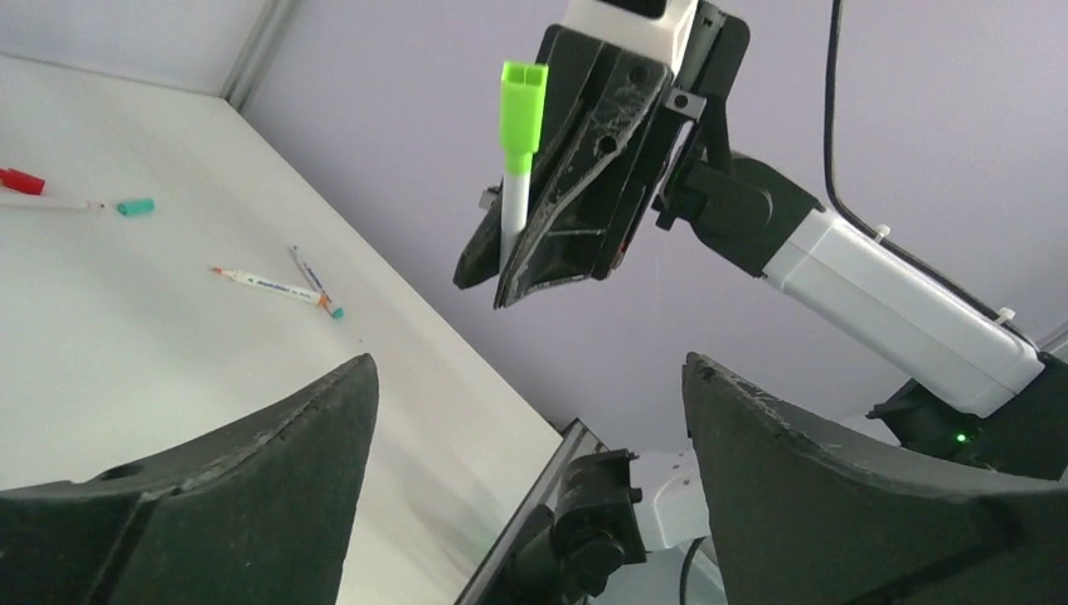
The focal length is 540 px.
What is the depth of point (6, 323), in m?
0.36
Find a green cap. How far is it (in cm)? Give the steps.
Location: (524, 78)
Endpoints: (515, 174), (525, 63)
Span in the image = √((525 - 515)² + (174 - 63)²) = 111 px
Real span ≈ 3.4 cm
Depth = focal length · real span / span in the image = 540 · 3.4 / 111 = 16.5 cm
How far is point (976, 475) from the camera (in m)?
0.07
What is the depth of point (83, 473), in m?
0.33
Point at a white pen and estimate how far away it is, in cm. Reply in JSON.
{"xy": [13, 201], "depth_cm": 43.1}
